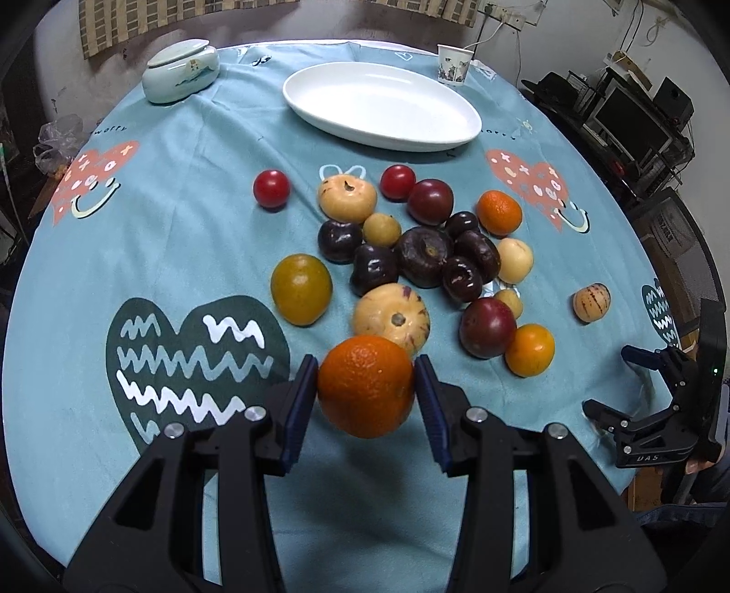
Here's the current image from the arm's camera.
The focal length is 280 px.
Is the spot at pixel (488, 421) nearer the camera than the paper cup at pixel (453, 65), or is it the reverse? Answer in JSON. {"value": "spot at pixel (488, 421)"}
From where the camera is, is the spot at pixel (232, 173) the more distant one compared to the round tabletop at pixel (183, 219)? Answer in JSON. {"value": true}
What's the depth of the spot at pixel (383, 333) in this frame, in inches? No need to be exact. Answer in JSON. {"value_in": 6}
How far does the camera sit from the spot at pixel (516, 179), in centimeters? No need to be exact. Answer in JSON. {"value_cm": 29}
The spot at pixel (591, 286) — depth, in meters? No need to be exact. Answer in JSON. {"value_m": 0.21}
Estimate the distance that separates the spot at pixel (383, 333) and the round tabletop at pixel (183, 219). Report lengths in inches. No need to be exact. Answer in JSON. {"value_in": 7}
